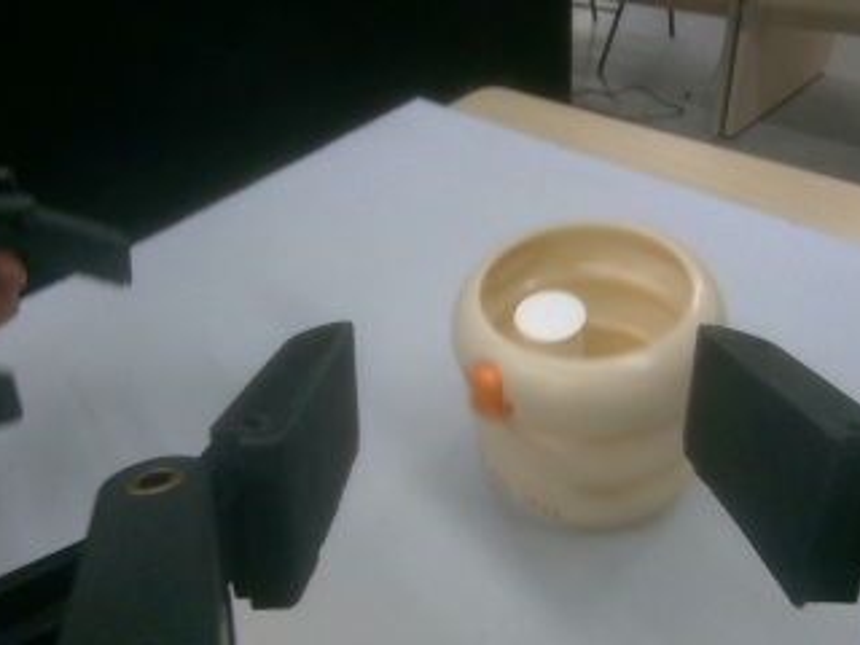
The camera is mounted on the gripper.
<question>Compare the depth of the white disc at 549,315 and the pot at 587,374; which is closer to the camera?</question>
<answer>pot</answer>
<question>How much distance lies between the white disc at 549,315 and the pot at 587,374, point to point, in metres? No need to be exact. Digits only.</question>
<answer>0.04</answer>
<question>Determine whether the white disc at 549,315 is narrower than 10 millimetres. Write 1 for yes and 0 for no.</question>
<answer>0</answer>
